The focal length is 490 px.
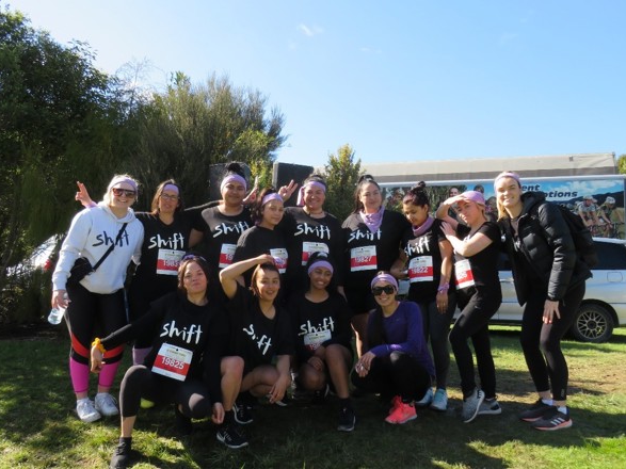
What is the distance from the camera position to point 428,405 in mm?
4036

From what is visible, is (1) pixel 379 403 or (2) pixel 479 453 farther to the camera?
(1) pixel 379 403

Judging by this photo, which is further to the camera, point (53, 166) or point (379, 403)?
point (53, 166)

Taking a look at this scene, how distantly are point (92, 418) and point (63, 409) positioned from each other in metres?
0.48

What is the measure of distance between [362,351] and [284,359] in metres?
0.80

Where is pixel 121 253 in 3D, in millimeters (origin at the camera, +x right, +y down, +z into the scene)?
(-1486, 144, 3829)

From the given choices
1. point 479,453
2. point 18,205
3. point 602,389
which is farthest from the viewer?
point 18,205

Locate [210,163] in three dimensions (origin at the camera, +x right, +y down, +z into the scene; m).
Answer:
(-1.64, -1.14, 7.90)

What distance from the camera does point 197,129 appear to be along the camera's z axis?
8.09 m

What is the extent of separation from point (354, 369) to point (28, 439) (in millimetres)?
2325

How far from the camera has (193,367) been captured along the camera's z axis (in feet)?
10.9

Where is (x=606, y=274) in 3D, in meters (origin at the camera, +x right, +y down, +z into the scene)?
(5.30, 0.72, 8.66)

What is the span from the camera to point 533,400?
171 inches

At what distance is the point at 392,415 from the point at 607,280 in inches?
268

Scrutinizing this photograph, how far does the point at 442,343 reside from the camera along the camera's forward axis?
3916 mm

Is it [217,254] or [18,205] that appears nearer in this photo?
[217,254]

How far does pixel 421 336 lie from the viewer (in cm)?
374

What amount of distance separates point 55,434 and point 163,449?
858mm

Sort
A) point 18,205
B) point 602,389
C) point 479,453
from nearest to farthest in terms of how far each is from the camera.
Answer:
point 479,453, point 602,389, point 18,205

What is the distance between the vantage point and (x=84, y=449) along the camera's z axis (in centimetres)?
320

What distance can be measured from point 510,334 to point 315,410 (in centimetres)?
680

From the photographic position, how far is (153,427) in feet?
11.7

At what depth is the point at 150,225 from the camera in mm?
4029
